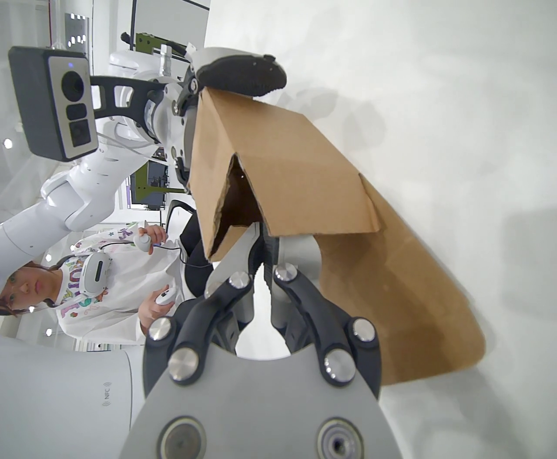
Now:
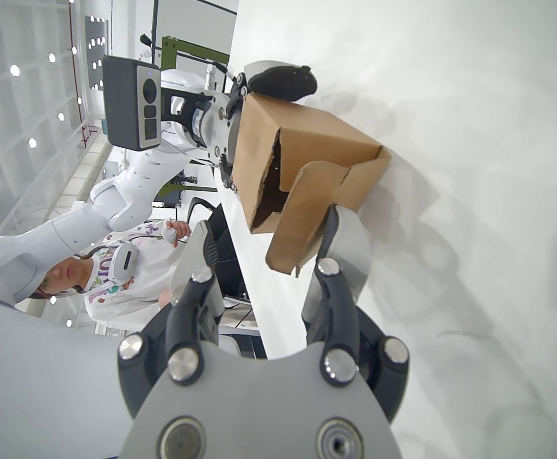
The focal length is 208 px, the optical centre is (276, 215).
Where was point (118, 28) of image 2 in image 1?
[99, 26]
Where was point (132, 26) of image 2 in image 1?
[114, 24]
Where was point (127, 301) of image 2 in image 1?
[103, 314]
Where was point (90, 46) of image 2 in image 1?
[70, 44]
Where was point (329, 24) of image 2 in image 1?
[305, 10]
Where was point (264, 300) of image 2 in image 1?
hidden
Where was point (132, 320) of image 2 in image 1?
[110, 334]
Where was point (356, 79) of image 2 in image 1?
[335, 71]
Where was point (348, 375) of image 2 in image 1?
on the gripper
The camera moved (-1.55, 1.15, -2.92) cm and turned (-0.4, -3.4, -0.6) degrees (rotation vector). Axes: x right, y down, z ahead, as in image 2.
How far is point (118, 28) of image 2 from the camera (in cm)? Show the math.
Same point in image 1: (99, 26)
Lens distortion: too large to triangulate
Estimated depth ≈ 364.3 cm
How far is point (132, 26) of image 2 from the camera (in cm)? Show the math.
Same point in image 1: (114, 24)
Lens distortion: too large to triangulate
Estimated depth ≈ 360.9 cm
